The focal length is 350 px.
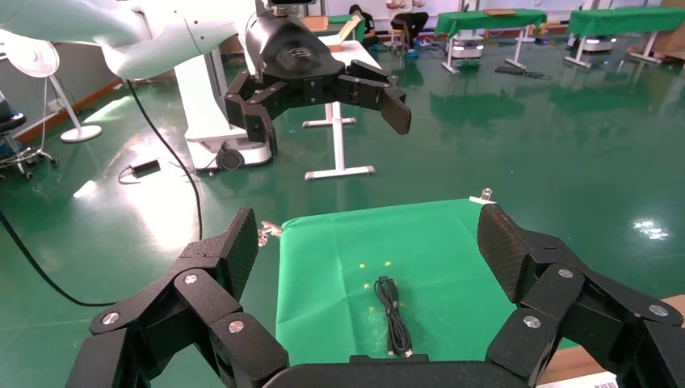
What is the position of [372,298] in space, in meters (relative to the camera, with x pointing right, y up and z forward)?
(0.058, -0.210, 0.736)

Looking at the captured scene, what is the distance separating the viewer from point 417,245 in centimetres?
86.8

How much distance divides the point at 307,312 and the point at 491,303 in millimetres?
375

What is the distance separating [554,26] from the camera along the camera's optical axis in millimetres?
3743

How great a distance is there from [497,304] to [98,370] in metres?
0.755

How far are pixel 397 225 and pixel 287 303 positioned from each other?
36.3 cm

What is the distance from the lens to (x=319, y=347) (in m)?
0.645

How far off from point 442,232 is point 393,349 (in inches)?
14.61

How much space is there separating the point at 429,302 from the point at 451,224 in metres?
0.277

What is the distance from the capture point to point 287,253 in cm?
86.4

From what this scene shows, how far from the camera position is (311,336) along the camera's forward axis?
2.183 ft

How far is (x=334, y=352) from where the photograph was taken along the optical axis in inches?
25.02

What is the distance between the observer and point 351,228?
0.935 meters

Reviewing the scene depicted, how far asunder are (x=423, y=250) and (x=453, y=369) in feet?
2.650

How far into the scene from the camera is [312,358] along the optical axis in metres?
0.628

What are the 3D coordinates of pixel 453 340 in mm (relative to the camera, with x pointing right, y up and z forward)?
(201, -263, 647)

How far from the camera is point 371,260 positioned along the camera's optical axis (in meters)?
0.831

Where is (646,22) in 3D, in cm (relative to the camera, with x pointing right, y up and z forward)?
(226.9, 132.1, 262.8)
